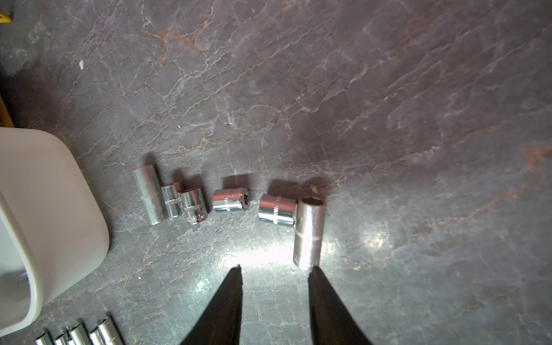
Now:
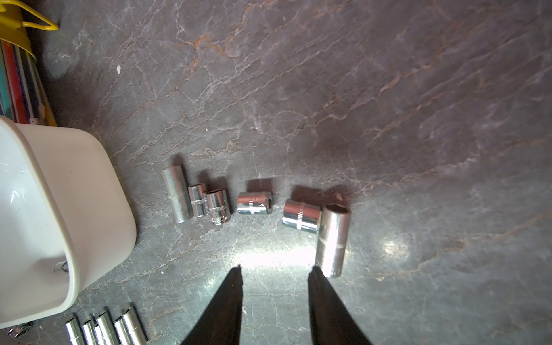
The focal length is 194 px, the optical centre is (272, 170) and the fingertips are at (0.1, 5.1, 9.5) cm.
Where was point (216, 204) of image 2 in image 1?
[191, 203]
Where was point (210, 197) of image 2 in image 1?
[185, 196]
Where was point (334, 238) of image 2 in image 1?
[310, 231]
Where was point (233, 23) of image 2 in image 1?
[201, 15]
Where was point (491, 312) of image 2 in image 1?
[458, 292]
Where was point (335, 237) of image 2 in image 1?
[311, 230]
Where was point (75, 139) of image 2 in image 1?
[35, 140]
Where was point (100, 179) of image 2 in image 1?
[65, 183]
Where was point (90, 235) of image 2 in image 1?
[54, 243]
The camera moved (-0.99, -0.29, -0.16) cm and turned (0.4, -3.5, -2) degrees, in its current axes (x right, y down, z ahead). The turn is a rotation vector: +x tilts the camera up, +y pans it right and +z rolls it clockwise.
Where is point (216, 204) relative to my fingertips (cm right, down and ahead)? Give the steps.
Match in image 1: (191, 203)
Lens distortion: small
Corrected for the turn = (191, 203) rotated by (-0.4, 3.5, 2) degrees = (203, 201)
Parallax in x = 203 - 216 = -13 px
Pixels from centre = 203 - 272 = -69 px
Depth = (focal length * move right - pixels from centre * move ahead) / parallax = (194 * (-0.99) - (-69) * (-0.16)) / (-13) = (-192.06 - 11.04) / (-13) = -203.1 / (-13) = 15.6 cm
Right of the camera = (x - centre x) * depth / focal length = (216 - 272) * 15.6 / 194 = -4.5 cm
Down from the camera = (y - centre y) * depth / focal length = (204 - 170) * 15.6 / 194 = 2.7 cm
From the fingertips = (right, down, depth) - fingertips = (-4.5, 2.7, 15.6) - (0.1, 5.1, 9.5) = (-4.6, -2.4, 6.1) cm
Between the fingers? no
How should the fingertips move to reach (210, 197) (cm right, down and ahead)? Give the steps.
Match in image 1: (185, 196)
Lens distortion: small
Corrected for the turn = (185, 196) rotated by (-0.4, 3.5, 2) degrees = (198, 194)
Parallax in x = 198 - 210 = -12 px
Pixels from centre = 198 - 272 = -74 px
Depth = (focal length * move right - pixels from centre * move ahead) / parallax = (194 * (-0.99) - (-74) * (-0.16)) / (-12) = (-192.06 - 11.84) / (-12) = -203.9 / (-12) = 17.0 cm
Right of the camera = (x - centre x) * depth / focal length = (210 - 272) * 17.0 / 194 = -5.4 cm
Down from the camera = (y - centre y) * depth / focal length = (197 - 170) * 17.0 / 194 = 2.4 cm
From the fingertips = (right, down, depth) - fingertips = (-5.4, 2.4, 17.0) - (0.1, 5.1, 9.5) = (-5.5, -2.7, 7.5) cm
Between the fingers? no
